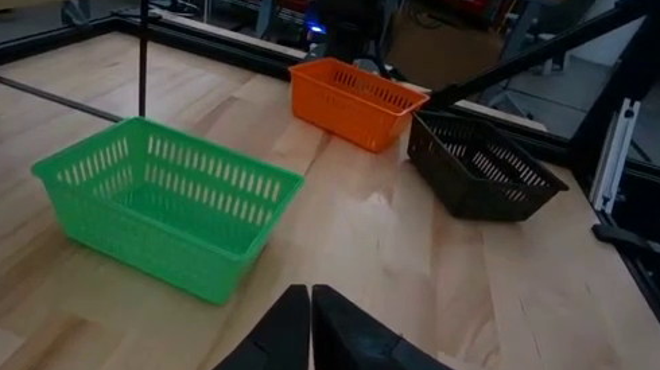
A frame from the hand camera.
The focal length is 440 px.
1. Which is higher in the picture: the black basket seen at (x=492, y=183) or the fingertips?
the black basket seen at (x=492, y=183)
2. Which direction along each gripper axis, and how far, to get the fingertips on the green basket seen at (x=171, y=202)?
left 3.9 inches, down 1.8 inches, forward 10.4 inches
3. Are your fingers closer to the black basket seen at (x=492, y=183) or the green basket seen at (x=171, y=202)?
the green basket
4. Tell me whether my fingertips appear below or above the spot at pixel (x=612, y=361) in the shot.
above
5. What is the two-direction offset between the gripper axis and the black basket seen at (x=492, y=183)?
right 7.8 inches, down 1.6 inches
